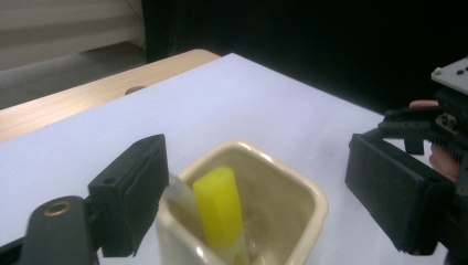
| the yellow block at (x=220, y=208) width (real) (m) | 0.02 |
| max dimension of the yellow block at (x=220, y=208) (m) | 0.04 |
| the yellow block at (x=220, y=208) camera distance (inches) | 5 |
